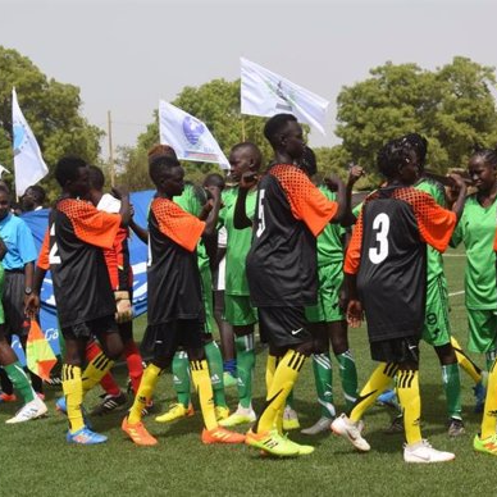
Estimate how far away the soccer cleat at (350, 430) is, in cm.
714.8
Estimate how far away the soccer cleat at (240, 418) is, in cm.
867.2
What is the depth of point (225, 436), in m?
7.78
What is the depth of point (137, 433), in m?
7.93
